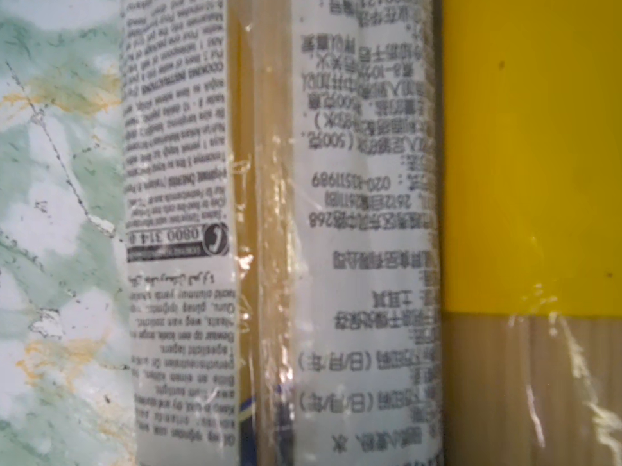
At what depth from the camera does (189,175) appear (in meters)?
0.098

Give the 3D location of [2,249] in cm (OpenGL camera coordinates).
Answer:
(-10.6, -0.5, -13.6)

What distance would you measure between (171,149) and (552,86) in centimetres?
8.0

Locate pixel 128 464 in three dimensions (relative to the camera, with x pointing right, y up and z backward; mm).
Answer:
(-57, -68, -121)

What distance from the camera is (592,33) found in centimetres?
9.5

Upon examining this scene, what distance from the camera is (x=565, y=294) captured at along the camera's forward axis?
88 millimetres

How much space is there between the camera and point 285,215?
0.300 ft

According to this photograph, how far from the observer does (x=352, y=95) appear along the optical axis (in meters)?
0.096

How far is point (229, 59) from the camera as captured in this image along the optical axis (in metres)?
0.097

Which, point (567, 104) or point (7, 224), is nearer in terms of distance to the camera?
point (567, 104)

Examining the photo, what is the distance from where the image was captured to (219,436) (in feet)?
0.289

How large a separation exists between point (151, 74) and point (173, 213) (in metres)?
0.032

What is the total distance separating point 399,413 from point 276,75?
72 millimetres

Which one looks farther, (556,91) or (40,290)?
(40,290)

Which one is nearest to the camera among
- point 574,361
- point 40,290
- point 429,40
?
point 574,361

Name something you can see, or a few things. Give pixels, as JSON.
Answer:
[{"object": "see-through pack", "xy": [279, 307]}]

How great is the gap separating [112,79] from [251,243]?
0.284ft

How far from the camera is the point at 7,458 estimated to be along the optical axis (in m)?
0.125
